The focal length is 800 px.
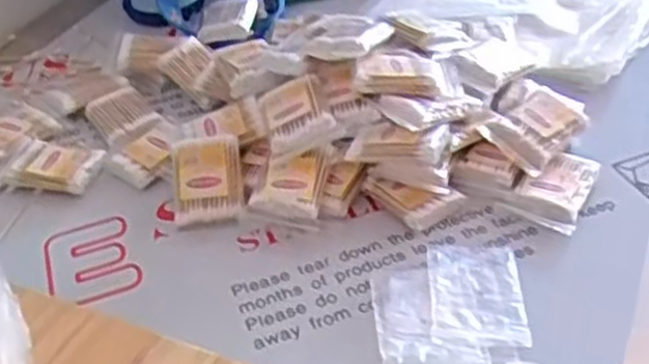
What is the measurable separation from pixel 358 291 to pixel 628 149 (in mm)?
284

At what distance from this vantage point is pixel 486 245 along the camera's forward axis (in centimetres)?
63.8

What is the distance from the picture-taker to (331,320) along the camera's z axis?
1.928 ft

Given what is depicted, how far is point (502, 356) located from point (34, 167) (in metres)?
0.436

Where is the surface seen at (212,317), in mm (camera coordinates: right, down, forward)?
(-84, 101, 601)

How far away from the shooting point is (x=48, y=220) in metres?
0.693

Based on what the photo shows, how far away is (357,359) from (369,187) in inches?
6.74

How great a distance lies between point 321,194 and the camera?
668 millimetres

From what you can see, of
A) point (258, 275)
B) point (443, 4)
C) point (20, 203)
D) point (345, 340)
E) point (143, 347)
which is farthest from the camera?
point (443, 4)

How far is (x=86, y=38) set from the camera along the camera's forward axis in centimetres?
94.1

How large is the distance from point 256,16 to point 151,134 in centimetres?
21.7

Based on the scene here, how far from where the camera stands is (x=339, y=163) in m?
0.665

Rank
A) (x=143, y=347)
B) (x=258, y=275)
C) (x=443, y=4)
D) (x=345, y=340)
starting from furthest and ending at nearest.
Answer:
(x=443, y=4) → (x=258, y=275) → (x=345, y=340) → (x=143, y=347)

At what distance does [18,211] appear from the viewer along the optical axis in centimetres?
70.3

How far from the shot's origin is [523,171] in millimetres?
670

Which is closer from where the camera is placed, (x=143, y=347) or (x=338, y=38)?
(x=143, y=347)

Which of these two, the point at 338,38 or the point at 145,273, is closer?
the point at 145,273

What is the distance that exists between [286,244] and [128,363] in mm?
189

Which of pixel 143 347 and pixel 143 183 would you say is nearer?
pixel 143 347

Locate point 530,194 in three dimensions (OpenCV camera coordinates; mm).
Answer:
(167, 10, 653)

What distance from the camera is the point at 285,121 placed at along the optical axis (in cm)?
67.7

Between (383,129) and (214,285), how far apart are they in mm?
185

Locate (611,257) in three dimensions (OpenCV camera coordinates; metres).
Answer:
(0.222, 0.058, 0.621)
